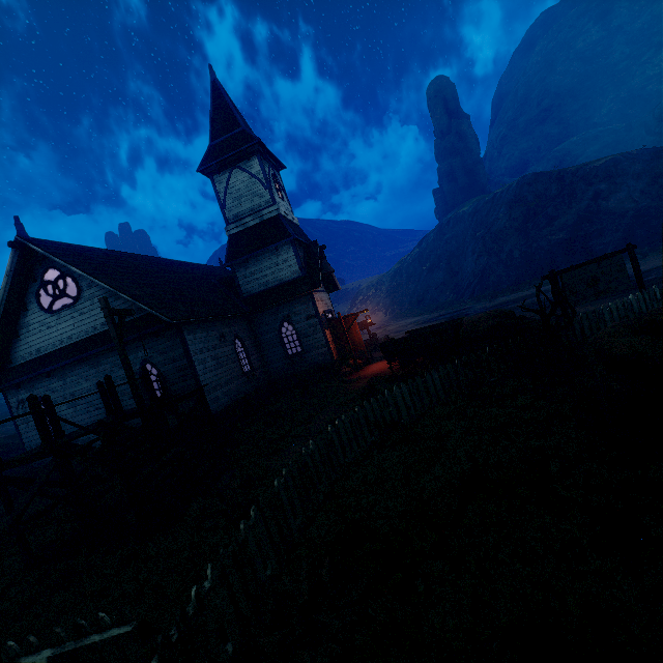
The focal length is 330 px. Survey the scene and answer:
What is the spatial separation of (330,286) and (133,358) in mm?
12423

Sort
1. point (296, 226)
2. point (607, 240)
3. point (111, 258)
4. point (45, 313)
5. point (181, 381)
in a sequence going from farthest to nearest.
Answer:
point (607, 240) → point (296, 226) → point (111, 258) → point (45, 313) → point (181, 381)

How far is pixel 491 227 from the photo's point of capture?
43.5 metres

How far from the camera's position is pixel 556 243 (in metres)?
33.8

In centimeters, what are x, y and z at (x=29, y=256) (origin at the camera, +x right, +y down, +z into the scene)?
(-1270, -316, 1395)

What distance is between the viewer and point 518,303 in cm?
2388

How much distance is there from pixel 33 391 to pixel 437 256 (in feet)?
177

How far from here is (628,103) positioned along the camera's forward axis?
69.9 meters

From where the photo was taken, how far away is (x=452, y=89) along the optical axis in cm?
6769

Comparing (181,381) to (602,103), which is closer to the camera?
(181,381)

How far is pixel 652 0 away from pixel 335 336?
12015 centimetres

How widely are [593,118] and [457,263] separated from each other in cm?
6234

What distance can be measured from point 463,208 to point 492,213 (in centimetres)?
1051

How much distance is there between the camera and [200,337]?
1421 cm

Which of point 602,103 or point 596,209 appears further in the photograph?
point 602,103

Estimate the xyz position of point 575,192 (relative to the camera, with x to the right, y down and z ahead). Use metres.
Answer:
(25.25, -14.42, 34.31)

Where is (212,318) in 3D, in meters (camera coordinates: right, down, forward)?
(-5.32, -0.58, 14.87)

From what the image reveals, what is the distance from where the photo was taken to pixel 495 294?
35312mm

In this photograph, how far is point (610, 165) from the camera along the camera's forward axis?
32750 mm

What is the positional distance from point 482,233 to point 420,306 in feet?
42.9

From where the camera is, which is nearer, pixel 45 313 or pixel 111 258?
pixel 45 313

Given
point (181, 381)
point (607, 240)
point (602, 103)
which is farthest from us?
point (602, 103)

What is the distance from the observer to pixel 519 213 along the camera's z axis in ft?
130
